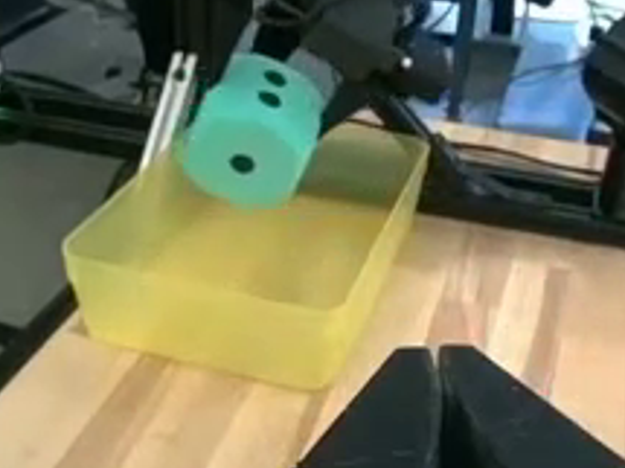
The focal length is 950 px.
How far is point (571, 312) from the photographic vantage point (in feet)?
2.177

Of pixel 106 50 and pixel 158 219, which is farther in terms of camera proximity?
pixel 106 50

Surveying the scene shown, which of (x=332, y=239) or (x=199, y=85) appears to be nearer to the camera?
(x=332, y=239)

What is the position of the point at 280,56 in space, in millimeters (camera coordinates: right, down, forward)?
(-20, -119, 640)

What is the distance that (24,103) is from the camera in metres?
0.909

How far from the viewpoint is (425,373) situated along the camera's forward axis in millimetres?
96

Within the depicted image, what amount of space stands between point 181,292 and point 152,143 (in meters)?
0.220

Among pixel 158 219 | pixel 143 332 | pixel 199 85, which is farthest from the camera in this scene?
pixel 199 85

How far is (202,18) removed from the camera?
76.7cm

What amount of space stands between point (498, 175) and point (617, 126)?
0.127m

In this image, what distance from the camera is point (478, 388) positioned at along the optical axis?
0.300ft

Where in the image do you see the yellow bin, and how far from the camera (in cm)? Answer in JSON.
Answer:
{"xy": [248, 260], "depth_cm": 71.2}

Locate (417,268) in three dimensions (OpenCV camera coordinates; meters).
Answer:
(0.079, 0.026, 0.707)

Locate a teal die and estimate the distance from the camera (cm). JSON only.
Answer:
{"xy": [251, 135], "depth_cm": 62.1}

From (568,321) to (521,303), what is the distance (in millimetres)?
36

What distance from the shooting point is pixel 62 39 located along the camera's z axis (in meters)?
3.715

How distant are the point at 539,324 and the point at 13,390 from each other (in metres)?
0.348

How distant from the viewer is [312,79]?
0.648 metres

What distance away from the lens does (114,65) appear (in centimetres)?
346.2
